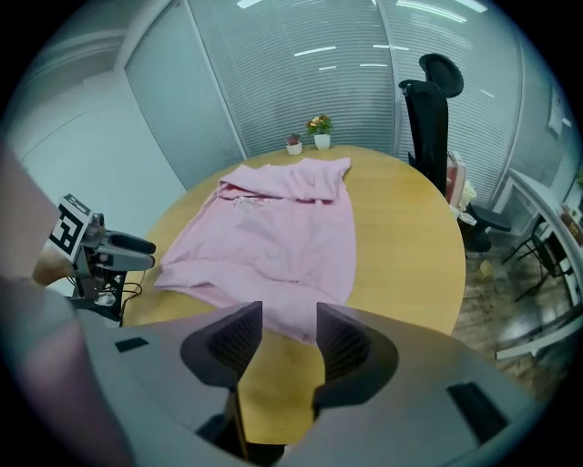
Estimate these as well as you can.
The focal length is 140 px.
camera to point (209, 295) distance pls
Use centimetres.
16.8 centimetres
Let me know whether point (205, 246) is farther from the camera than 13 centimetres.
yes
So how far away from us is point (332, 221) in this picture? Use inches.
8.2 inches
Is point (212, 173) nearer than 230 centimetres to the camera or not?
yes
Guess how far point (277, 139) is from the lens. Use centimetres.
87.4 centimetres
